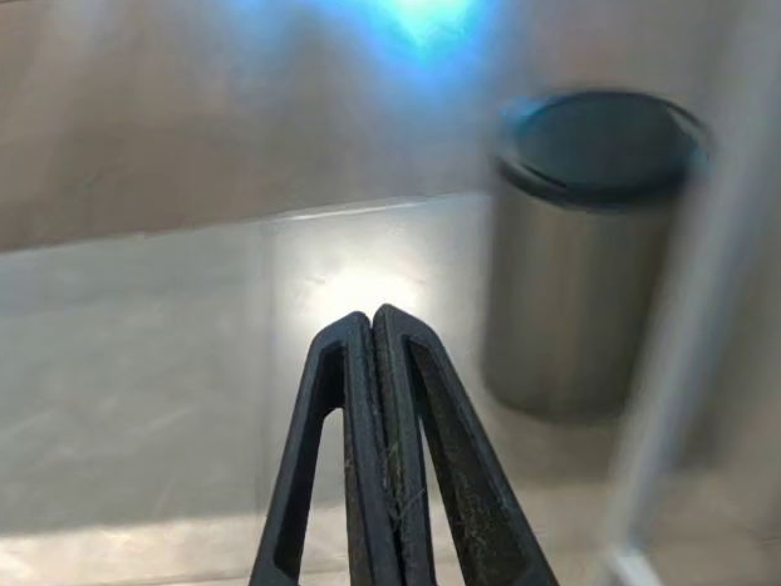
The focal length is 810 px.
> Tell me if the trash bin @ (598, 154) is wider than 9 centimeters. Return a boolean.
true
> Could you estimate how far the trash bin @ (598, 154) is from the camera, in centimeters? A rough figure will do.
76
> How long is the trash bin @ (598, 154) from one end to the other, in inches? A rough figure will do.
14
